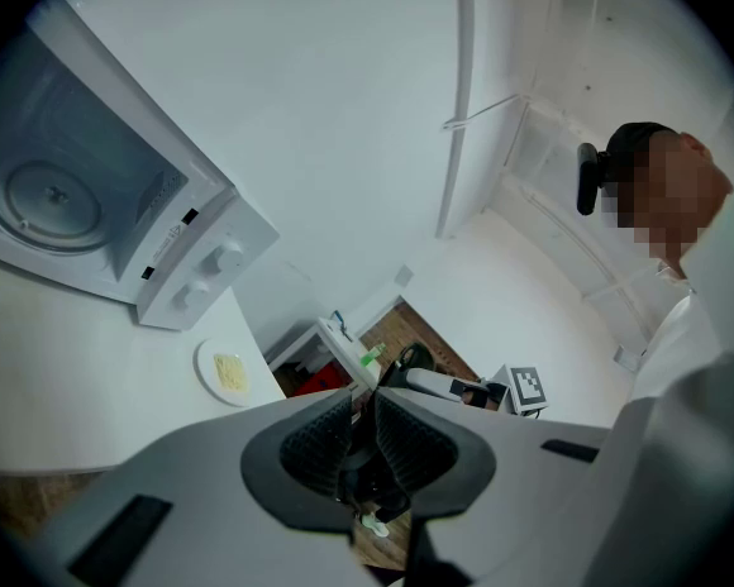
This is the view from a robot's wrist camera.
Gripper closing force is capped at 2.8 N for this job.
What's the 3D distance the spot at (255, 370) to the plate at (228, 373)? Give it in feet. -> 0.3 ft.
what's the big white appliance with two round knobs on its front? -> a microwave
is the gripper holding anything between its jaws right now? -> no, nothing gripped
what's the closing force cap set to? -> The closing force cap is 2.8 N.
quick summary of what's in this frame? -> A wide-angle gripper view of a white room with an open microwave and a small plate of pale yellow food on a white counter, a person with a blurred face at right, and a second gripper-like device with a black-and-white marker in the background.
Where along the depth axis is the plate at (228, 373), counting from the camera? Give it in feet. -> 1.0 ft.
